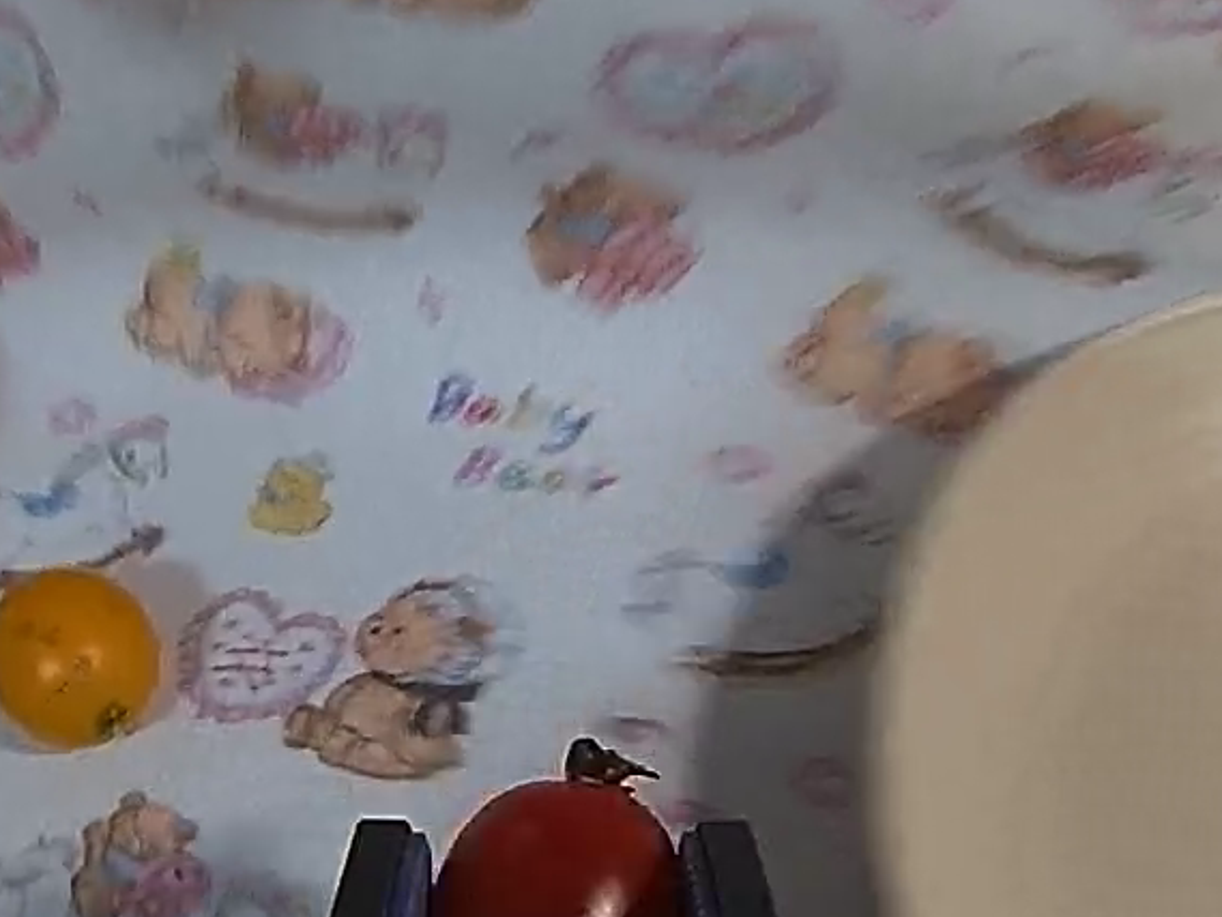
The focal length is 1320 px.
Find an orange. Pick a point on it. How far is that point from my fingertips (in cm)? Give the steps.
Where the fingertips would meet: at (563, 881), depth ≈ 12.9 cm
Orange: at (69, 656), depth ≈ 19.0 cm
Ahead = object depth − fingertip depth = 19.0 − 12.9 = 6.1 cm
Right of the fingertips ≈ -7.4 cm
Down from the fingertips ≈ -1.6 cm
Straight-line distance = √(ahead² + right² + down²) = √(6.1² + (-7.4)² + (-1.6)²) = 9.7 cm
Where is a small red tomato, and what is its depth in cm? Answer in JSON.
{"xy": [557, 907], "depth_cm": 11.4}
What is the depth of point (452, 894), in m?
0.117
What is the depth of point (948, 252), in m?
0.221
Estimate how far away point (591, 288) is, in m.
0.240
